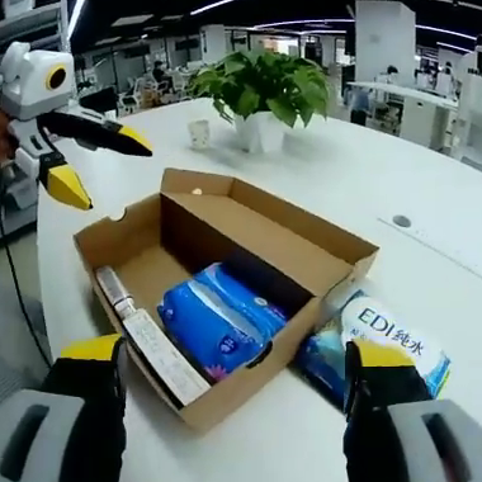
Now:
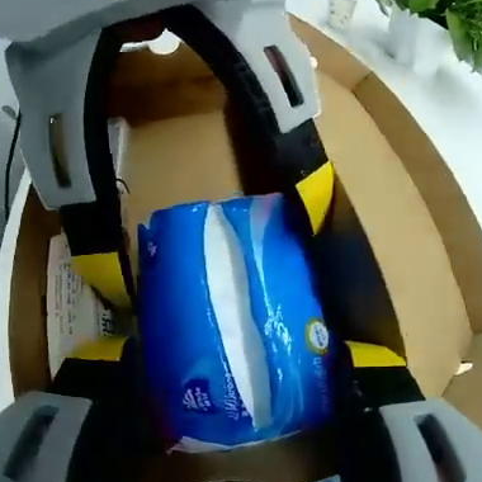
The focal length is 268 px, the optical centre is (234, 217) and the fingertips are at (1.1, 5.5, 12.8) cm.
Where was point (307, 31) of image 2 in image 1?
[186, 175]
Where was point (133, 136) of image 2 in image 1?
[118, 273]
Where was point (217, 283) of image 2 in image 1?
[209, 303]
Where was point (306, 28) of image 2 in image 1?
[184, 174]
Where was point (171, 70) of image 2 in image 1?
[124, 229]
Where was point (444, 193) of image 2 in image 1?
[307, 223]
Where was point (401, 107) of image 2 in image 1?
[260, 191]
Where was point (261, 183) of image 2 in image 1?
[201, 268]
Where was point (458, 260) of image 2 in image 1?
[328, 246]
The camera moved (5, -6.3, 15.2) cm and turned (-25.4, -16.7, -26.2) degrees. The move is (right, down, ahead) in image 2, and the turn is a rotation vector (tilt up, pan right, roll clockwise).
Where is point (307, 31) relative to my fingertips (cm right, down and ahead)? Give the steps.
In image 1: (186, 175)
Lens distortion: too large to triangulate
Depth ≈ 20.4 cm
Right of the camera ≈ 7.0 cm
Down from the camera ≈ -17.8 cm
From the fingertips = (right, down, depth) - fingertips = (7.0, -17.8, 20.4) - (1.1, 5.5, 12.8) = (5.9, -23.3, 7.6) cm
Would the fingertips close on that exact spot? no
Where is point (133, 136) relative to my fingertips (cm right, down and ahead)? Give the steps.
In image 1: (118, 273)
Lens distortion: too large to triangulate
Depth ≈ 24.5 cm
Right of the camera ≈ -10.0 cm
Down from the camera ≈ -8.0 cm
From the fingertips = (right, down, depth) - fingertips = (-10.0, -8.0, 24.5) - (1.1, 5.5, 12.8) = (-11.1, -13.5, 11.7) cm
Would the fingertips close on that exact spot? no
